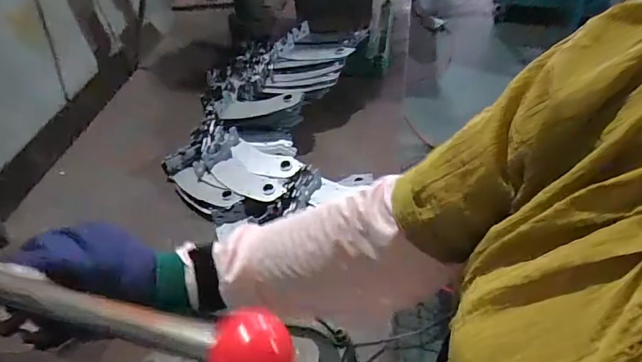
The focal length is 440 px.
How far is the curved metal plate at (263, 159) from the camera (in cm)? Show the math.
Edge pixels: (231, 148), (299, 170)
Physical span ≈ 14.7 cm
Apparent span = √((299 − 231)² + (170 − 148)²) = 71 px
Depth = focal length × physical span / apparent span = 440 × 14.7 / 71 = 91.1 cm
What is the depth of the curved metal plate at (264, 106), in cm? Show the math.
Edge pixels: (218, 101), (302, 101)
Physical span ≈ 18.4 cm
Apparent span = 302 − 218 = 84 px
Depth = focal length × physical span / apparent span = 440 × 18.4 / 84 = 96.4 cm
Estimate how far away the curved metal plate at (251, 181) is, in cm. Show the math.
Edge pixels: (213, 165), (281, 195)
Physical span ≈ 14.7 cm
Apparent span = √((281 − 213)² + (195 − 165)²) = 74 px
Depth = focal length × physical span / apparent span = 440 × 14.7 / 74 = 87.4 cm
